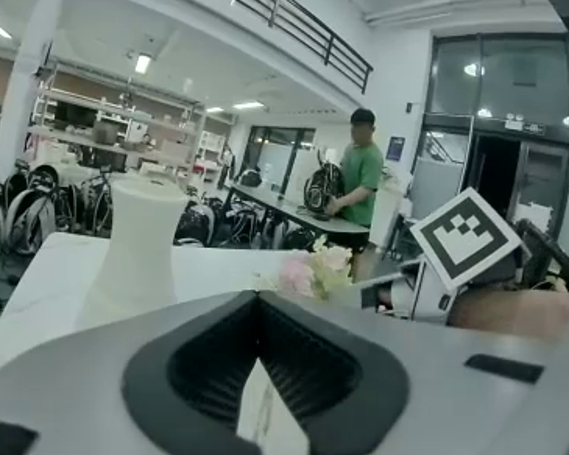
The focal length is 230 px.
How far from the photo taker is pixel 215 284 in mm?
464

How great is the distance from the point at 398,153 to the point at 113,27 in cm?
502.5

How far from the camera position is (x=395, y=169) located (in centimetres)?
391.3

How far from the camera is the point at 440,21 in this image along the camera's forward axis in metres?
2.987

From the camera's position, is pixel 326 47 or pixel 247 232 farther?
pixel 326 47

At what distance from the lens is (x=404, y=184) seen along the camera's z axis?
149.41 inches

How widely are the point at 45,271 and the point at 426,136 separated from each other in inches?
193.25

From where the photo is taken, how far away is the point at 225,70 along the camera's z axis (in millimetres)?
3306

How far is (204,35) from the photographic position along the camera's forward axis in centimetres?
207.4

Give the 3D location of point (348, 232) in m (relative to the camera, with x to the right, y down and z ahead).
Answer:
(0.395, 0.039, 1.471)

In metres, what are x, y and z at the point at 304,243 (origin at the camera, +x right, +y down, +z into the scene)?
(0.207, 0.169, 2.452)

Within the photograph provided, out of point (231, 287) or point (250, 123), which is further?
point (250, 123)

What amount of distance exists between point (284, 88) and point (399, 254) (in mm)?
3556

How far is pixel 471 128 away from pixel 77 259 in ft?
15.571

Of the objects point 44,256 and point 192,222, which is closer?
point 44,256

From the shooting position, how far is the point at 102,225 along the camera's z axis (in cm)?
149.0

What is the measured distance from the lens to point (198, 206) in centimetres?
224.2

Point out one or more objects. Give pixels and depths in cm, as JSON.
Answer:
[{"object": "flowers", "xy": [314, 270], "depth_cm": 30.7}, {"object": "green shirt", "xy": [354, 181], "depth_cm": 192.0}, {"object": "vase", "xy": [137, 246], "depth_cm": 15.6}]
